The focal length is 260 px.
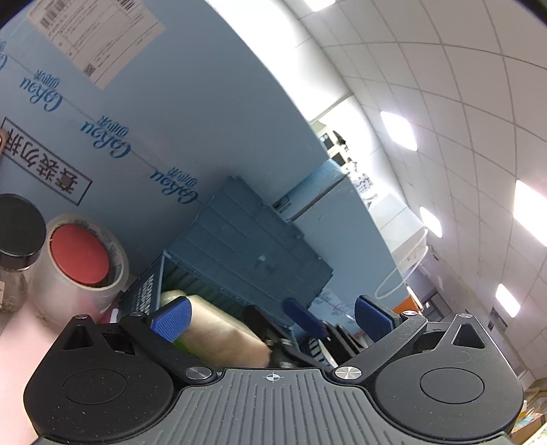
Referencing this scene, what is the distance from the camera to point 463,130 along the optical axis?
1926 mm

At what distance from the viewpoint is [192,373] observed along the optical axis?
6.2cm

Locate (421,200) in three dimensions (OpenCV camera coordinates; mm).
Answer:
(2924, -715, 4453)

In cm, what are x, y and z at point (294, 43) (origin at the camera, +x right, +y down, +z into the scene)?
(30.0, -290.1, 303.8)

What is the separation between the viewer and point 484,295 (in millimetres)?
3797

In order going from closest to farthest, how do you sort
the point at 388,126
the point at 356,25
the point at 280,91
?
the point at 280,91
the point at 356,25
the point at 388,126

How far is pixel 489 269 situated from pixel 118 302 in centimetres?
477.0

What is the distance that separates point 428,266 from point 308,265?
6809 millimetres

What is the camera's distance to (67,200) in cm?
19.9

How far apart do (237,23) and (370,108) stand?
8.178 feet

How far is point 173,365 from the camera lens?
0.06 m

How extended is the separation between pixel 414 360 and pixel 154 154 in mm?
244

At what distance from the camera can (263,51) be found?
298.8 centimetres

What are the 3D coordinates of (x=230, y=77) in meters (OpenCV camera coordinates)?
(-0.038, -0.138, 0.189)

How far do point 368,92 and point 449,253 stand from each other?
3853 millimetres

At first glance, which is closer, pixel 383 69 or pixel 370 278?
pixel 370 278

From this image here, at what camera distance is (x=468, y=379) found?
47 millimetres

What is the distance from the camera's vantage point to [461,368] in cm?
5.2

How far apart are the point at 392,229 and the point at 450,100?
2396 mm

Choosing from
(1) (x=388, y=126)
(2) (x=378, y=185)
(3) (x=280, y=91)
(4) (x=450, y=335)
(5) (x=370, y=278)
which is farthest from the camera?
(2) (x=378, y=185)

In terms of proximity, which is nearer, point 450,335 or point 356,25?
point 450,335

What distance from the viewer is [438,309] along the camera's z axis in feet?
18.79

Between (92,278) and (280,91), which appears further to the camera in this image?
(280,91)
